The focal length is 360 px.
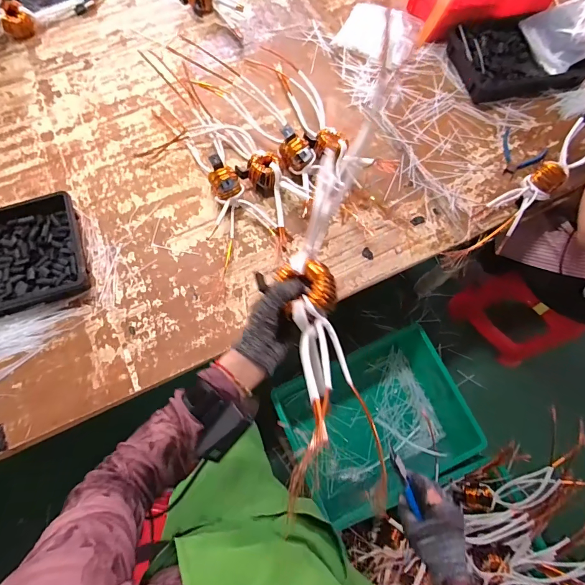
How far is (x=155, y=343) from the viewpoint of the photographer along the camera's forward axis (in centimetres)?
78.6

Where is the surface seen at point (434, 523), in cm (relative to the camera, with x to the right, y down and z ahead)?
(19.4, 31.5, 49.6)

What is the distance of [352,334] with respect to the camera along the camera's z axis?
1.57 meters

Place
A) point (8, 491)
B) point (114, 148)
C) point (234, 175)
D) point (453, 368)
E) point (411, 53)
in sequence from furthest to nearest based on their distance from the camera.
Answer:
1. point (453, 368)
2. point (8, 491)
3. point (411, 53)
4. point (114, 148)
5. point (234, 175)

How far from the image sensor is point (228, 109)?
100.7 centimetres

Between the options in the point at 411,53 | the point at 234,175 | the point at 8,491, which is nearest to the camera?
the point at 234,175

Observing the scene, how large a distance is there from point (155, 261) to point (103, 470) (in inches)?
21.37

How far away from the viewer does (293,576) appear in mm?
298

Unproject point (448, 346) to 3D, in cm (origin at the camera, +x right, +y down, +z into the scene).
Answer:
(65.8, 23.0, 153.2)

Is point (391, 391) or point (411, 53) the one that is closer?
point (411, 53)

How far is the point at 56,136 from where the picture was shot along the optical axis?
3.135ft

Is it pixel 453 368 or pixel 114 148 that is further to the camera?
pixel 453 368

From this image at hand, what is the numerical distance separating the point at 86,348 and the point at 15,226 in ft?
1.12

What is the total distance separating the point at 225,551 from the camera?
0.33 m

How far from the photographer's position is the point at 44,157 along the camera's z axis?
94.0 cm

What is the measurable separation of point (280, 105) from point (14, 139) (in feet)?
2.33

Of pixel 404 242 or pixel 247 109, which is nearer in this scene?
pixel 404 242

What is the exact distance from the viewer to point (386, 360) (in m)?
1.34

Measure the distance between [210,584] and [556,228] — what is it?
1155mm

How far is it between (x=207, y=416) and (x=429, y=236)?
2.246 feet

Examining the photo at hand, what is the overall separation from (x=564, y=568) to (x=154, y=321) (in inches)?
48.26

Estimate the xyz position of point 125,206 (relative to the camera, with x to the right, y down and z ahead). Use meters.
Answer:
(-0.412, -0.212, 0.894)

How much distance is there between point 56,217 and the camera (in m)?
0.86
